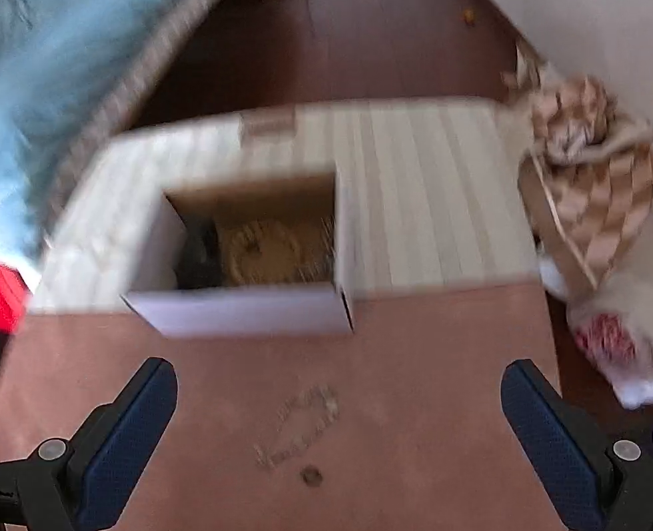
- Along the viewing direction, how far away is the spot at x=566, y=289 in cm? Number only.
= 66.9
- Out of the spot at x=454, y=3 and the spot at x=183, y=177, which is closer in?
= spot at x=183, y=177
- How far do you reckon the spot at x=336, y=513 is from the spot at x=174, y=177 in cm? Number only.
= 41.8
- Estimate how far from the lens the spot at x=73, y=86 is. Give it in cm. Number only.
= 54.6
